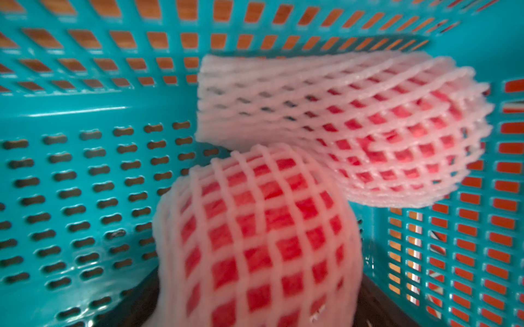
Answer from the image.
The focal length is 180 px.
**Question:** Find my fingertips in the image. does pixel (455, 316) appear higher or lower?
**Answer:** lower

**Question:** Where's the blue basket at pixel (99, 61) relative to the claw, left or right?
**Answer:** left

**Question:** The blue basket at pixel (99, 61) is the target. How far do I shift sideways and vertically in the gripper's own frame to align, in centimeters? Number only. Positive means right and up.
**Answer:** (-6.5, 8.8)

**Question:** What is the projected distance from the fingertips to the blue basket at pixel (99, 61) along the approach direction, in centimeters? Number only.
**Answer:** 2.1

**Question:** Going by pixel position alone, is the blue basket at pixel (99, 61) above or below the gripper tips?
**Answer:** above

